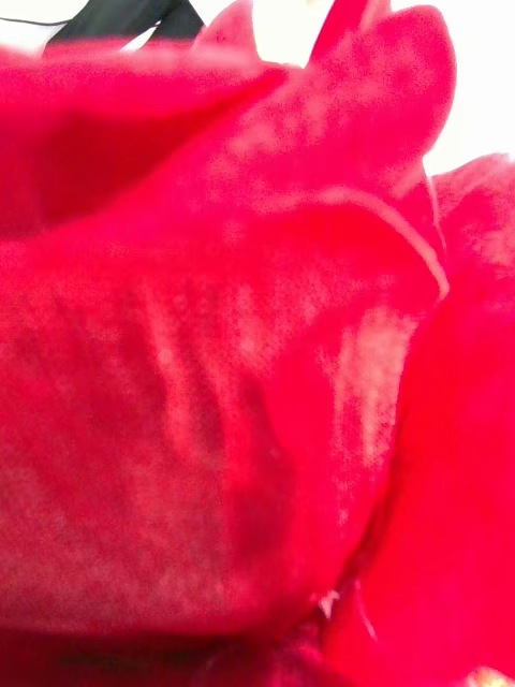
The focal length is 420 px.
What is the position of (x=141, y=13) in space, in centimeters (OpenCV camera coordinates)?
(-38.4, -111.4, 140.1)

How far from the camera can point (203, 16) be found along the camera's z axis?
136.2 cm

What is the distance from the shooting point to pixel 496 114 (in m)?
1.614

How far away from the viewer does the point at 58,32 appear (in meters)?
1.592

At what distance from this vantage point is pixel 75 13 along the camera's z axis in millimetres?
1616

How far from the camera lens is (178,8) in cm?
140.9

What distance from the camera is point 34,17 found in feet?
5.133

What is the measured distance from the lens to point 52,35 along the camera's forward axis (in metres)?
1.617

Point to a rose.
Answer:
[235, 376]

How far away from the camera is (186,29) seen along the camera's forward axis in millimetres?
1421
